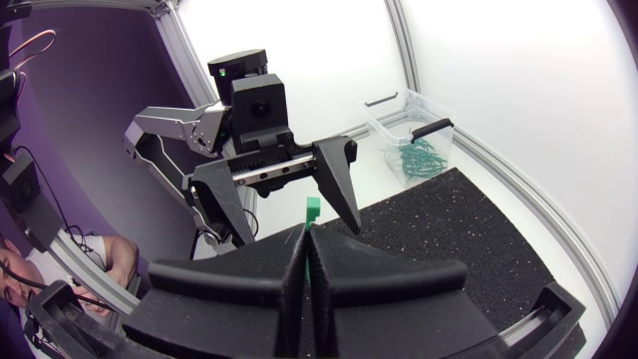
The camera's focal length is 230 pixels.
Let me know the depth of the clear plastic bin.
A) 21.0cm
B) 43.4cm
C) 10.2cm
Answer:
B)
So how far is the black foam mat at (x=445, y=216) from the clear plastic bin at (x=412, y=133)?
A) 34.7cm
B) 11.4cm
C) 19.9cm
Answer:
C)
